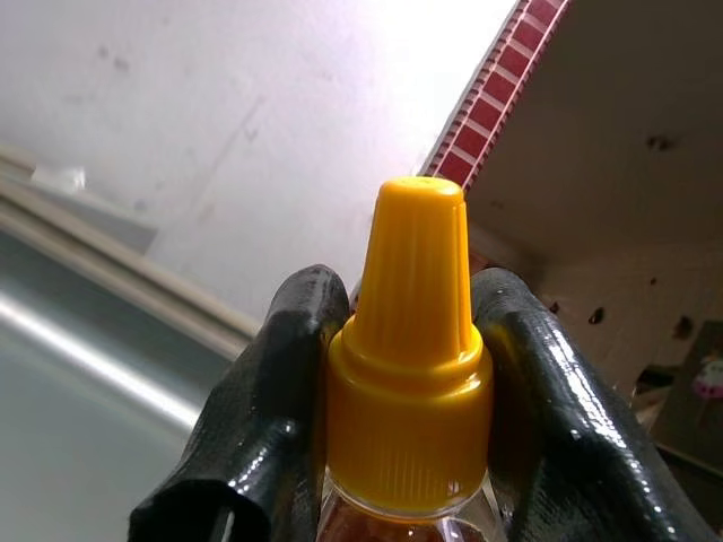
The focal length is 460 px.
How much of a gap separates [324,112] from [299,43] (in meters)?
0.121

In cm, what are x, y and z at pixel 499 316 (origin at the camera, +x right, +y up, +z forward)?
(2.3, -0.8, 7.6)

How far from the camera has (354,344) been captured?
0.070 m

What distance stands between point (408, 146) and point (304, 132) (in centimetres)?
17.4

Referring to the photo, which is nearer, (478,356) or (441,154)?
(478,356)

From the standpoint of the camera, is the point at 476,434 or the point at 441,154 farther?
the point at 441,154

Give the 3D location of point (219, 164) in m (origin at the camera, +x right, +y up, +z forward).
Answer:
(-0.227, 0.162, 0.716)

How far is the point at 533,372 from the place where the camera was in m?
0.064

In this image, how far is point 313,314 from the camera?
77 millimetres

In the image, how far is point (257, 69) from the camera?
0.732 metres

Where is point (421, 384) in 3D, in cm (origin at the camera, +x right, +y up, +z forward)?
(0.9, -1.7, 6.6)

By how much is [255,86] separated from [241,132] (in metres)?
0.081

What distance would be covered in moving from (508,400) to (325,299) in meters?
0.036

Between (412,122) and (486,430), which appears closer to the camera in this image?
(486,430)

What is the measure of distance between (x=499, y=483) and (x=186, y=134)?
2.445ft

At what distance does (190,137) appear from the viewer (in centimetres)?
71.1

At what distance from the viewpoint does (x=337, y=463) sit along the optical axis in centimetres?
7.4

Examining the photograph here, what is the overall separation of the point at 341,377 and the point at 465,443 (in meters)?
0.022

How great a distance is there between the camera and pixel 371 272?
6.9 cm

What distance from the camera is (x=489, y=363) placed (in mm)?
73

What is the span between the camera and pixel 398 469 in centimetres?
7.0
